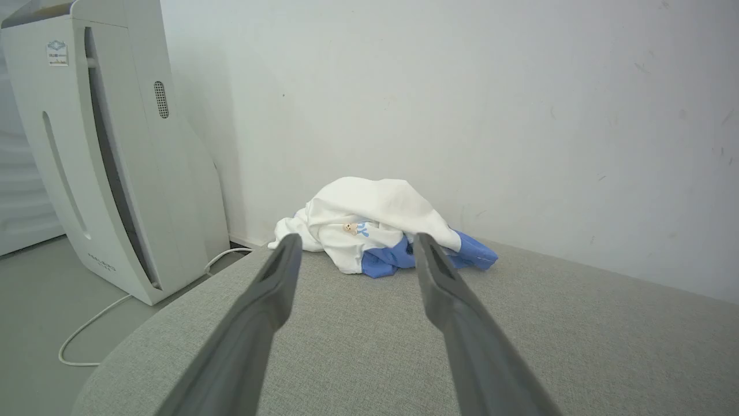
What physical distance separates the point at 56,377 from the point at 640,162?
1.324m

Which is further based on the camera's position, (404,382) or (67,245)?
(67,245)

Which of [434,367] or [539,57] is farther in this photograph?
[539,57]

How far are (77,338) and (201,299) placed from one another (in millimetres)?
706

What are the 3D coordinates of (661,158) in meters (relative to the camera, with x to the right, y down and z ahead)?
(0.530, -0.078, 0.495)

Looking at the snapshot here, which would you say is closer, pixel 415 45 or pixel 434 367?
pixel 434 367

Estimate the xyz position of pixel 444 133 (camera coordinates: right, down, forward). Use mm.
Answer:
(172, -152, 645)

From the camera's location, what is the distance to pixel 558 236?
61.5 centimetres

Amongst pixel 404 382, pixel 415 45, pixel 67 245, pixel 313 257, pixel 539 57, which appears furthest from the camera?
pixel 67 245

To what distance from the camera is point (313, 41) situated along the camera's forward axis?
70.3 cm

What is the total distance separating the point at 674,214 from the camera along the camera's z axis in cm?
51.2

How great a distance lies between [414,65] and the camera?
2.047ft

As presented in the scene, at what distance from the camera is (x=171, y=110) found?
717 mm

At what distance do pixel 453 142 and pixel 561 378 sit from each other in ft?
1.617

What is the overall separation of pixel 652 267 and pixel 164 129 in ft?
3.764

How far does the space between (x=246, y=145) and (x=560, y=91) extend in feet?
2.777

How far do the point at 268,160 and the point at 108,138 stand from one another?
386mm

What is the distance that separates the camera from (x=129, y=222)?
0.714 m

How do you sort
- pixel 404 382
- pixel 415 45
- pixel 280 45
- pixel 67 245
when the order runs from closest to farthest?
1. pixel 404 382
2. pixel 415 45
3. pixel 280 45
4. pixel 67 245

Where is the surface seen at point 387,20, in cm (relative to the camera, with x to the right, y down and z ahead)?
(4.1, -39.4, 61.8)

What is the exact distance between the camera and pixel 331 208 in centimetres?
40.1

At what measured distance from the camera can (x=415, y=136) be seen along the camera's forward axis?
2.215ft

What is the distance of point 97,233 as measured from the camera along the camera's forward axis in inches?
28.80
